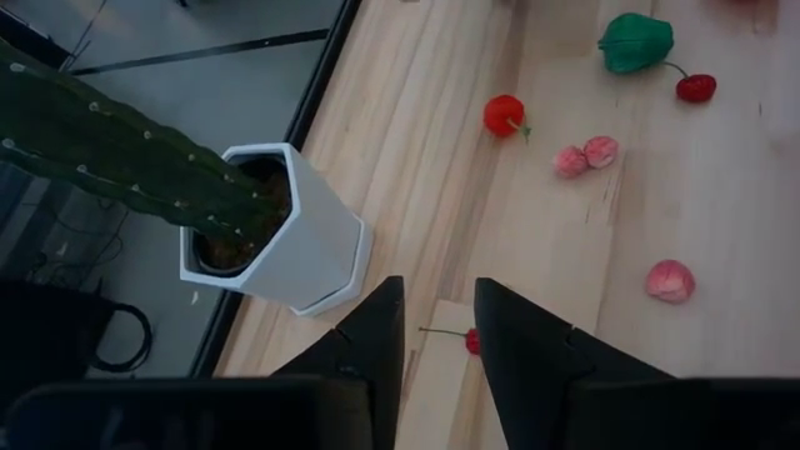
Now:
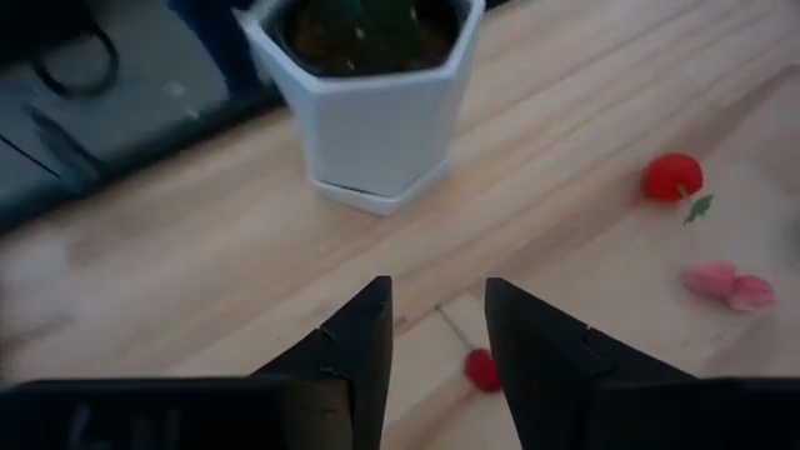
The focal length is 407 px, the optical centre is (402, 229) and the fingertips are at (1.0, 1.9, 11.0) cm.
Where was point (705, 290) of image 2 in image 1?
[572, 173]
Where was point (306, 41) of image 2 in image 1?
[222, 250]
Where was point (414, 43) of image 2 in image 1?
[272, 202]
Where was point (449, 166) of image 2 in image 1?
[371, 230]
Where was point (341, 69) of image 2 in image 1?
[249, 252]
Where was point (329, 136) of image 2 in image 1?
[276, 291]
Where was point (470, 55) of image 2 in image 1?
[309, 177]
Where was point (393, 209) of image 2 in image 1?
[358, 287]
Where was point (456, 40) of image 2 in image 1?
[290, 183]
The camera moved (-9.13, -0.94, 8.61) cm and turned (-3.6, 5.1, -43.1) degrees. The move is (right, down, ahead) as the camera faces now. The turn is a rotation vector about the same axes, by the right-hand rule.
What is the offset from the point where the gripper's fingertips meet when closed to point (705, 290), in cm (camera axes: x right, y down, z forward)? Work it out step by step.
Same point in image 1: (572, 173)
Lens distortion: small
With the camera's turn undone = (572, 173) rotated by (3.6, -5.1, 43.1) degrees = (536, 266)
Disparity in x = 536 - 705 = -169 px
Pixels from centre = 536 - 402 = 134 px
Depth = (focal length * move right - pixels from centre * move ahead) / disparity = (407 * (-9.13) - 134 * 8.61) / (-169) = (-3715.91 - 1153.74) / (-169) = -4869.65 / (-169) = 28.8 cm
Right of the camera: about 21.8 cm
Down from the camera: about 4.4 cm
Offset = (right, down, depth) - fingertips = (21.8, 4.4, 28.8) - (1.0, 1.9, 11.0) = (20.8, 2.5, 17.8) cm
Would the fingertips close on that exact spot? no
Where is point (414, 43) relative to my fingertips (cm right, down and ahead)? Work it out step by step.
Same point in image 1: (272, 202)
Lens distortion: small
With the camera's turn undone = (272, 202) rotated by (3.6, -5.1, 43.1) degrees = (298, 79)
Disparity in x = 298 - 414 = -116 px
Pixels from centre = 298 - 402 = -104 px
Depth = (focal length * move right - pixels from centre * move ahead) / disparity = (407 * (-9.13) - (-104) * 8.61) / (-116) = (-3715.91 - (-895.44)) / (-116) = -2820.47 / (-116) = 24.3 cm
Right of the camera = (x - centre x) * depth / focal length = (414 - 402) * 24.3 / 407 = 0.7 cm
Down from the camera = (y - centre y) * depth / focal length = (43 - 229) * 24.3 / 407 = -11.1 cm
Offset = (right, down, depth) - fingertips = (0.7, -11.1, 24.3) - (1.0, 1.9, 11.0) = (-0.3, -13.0, 13.3) cm
Would the fingertips close on that exact spot? no
